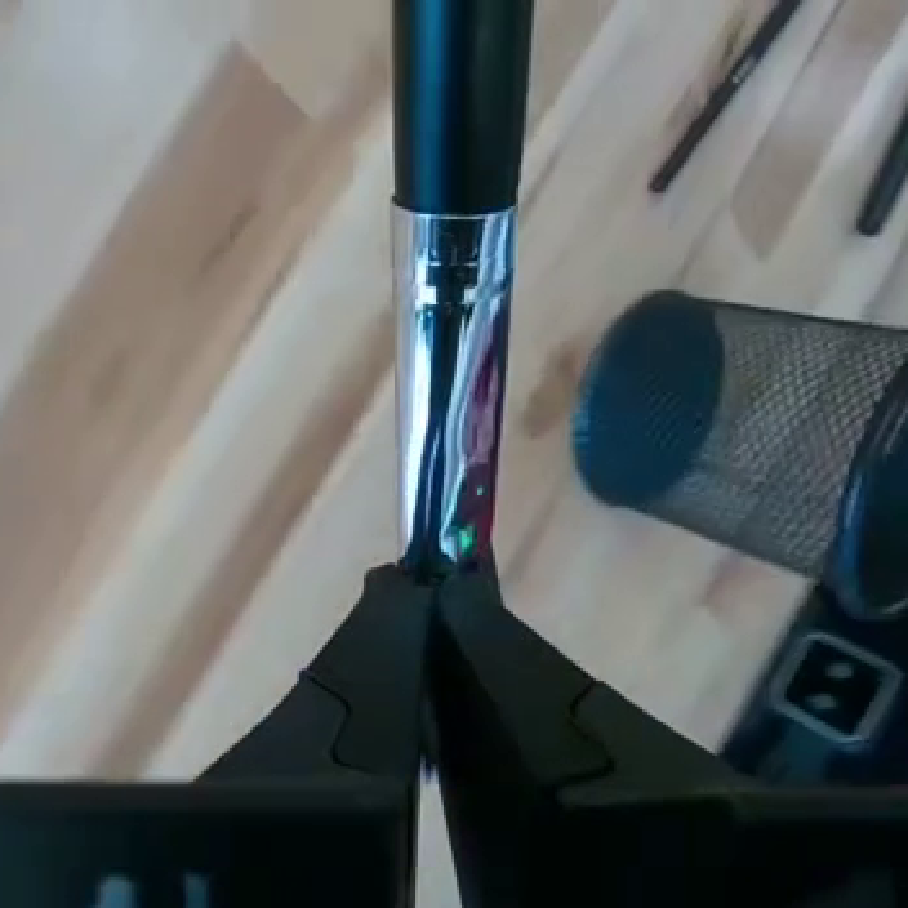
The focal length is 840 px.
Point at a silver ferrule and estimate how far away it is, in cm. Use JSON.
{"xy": [452, 248], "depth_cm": 8.2}
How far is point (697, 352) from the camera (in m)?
0.261
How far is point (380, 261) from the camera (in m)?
0.219
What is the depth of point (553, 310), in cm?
26.1
